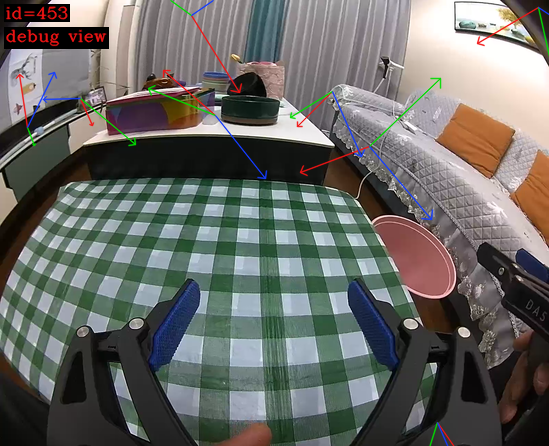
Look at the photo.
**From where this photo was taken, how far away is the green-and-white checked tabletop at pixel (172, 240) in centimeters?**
28.0

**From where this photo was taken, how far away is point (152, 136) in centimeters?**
34.6

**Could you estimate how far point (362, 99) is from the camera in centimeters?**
144.7

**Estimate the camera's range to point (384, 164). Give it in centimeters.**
95.9

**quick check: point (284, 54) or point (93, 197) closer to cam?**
point (93, 197)

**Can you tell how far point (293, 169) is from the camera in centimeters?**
42.5

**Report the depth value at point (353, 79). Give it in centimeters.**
176.5

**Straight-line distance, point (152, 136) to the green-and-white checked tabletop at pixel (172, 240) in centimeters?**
23.2

